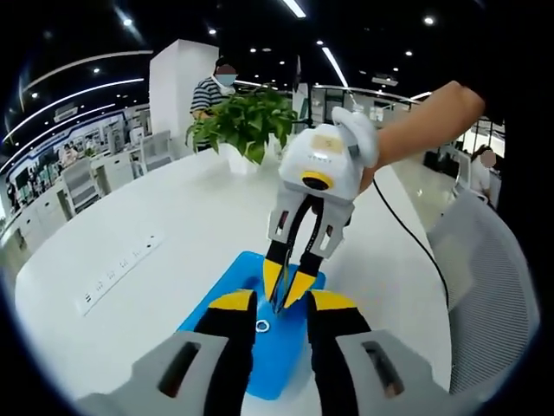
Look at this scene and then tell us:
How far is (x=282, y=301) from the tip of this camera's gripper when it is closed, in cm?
7.6

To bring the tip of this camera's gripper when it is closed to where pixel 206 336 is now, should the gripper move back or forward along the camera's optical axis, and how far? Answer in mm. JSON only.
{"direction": "back", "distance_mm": 63}

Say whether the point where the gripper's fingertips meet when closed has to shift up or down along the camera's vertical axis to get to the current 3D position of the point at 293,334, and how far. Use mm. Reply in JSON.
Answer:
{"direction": "down", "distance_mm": 100}

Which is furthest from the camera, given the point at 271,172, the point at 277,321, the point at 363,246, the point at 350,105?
the point at 350,105

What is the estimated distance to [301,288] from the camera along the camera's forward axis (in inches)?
6.89

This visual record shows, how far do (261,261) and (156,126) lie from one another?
141.71 inches

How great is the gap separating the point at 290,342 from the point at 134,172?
2691mm

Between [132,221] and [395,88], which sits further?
[395,88]

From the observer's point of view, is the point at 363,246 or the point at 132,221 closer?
the point at 363,246

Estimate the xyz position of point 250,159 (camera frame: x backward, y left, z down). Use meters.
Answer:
(-0.608, 0.104, -0.167)

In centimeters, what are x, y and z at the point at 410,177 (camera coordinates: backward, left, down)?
(-320.0, -280.8, -68.1)

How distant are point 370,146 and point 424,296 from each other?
0.895 feet

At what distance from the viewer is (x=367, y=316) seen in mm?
205

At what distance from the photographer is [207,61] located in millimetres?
2394

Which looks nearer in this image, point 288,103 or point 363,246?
point 363,246

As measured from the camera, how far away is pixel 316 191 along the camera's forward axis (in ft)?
0.579

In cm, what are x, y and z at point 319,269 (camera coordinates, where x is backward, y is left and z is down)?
(-29.0, -6.5, 10.2)

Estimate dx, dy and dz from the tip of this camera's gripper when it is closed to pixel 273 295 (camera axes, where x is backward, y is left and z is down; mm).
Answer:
(-66, 11, 34)

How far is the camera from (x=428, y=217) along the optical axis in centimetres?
189.3

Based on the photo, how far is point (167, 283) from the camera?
0.247 m

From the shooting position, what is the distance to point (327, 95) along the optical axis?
528.2cm

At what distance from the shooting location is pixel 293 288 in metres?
0.176

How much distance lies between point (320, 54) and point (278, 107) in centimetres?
459.3

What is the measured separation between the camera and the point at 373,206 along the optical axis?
472 mm

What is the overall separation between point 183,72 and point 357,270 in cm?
345.0

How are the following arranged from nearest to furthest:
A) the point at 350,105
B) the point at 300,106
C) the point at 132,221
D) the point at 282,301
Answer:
the point at 282,301, the point at 132,221, the point at 300,106, the point at 350,105

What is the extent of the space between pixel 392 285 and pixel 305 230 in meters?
0.212
